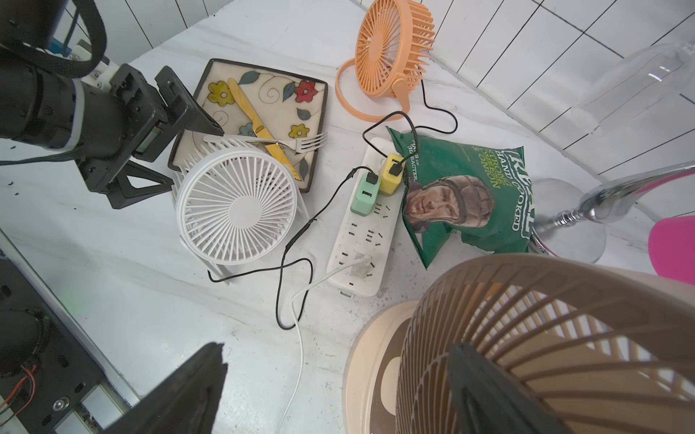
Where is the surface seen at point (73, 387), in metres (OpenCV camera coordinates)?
(-0.295, 0.175, 0.267)

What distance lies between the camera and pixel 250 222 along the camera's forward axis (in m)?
0.274

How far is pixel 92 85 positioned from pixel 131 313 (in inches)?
9.70

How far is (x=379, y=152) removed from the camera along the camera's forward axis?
416mm

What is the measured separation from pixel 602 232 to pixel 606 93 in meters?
0.216

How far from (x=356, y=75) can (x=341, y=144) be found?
13.6cm

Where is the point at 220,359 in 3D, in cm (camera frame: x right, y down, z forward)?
(-4.6, 5.1, 9.3)

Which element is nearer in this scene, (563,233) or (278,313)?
(278,313)

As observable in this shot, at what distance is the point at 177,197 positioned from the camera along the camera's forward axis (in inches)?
8.94

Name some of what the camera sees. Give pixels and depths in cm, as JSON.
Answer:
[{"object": "green chip bag", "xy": [462, 194], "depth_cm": 31.5}, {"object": "white plug", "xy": [361, 268], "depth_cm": 32.3}, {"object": "marble table", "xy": [112, 281], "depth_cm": 31.0}, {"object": "mint adapter", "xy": [364, 194], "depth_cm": 31.3}, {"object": "white fan", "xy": [236, 206], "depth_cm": 26.2}, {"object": "yellow adapter", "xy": [391, 175], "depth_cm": 33.3}]

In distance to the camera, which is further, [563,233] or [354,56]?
[354,56]

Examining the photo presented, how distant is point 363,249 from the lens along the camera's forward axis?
33.6 cm

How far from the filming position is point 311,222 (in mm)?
366

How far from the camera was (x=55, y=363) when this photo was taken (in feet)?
0.891

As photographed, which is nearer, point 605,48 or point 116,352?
point 116,352

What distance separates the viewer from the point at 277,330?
0.316m

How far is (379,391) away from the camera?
0.291 metres

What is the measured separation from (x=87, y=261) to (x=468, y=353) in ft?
1.436
